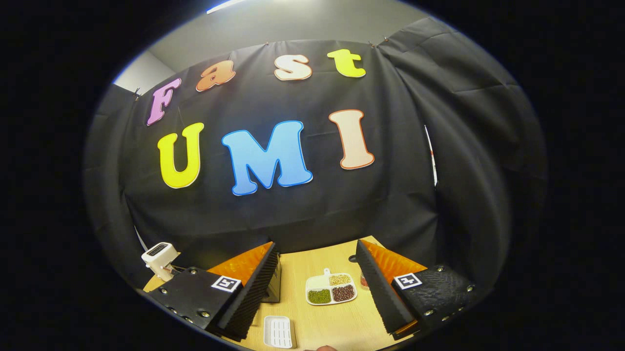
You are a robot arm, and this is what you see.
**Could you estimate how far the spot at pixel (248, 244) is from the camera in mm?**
626 mm

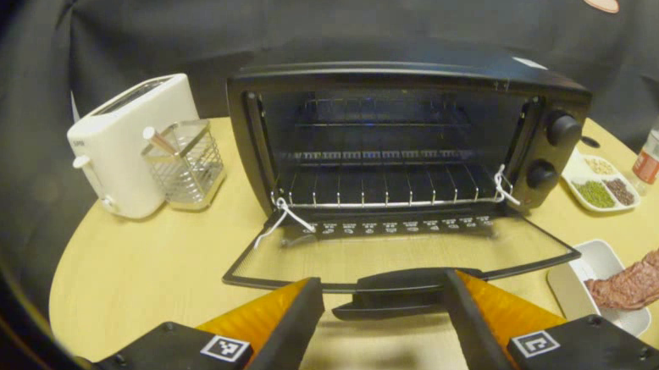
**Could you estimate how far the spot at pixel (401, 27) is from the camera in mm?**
407 mm

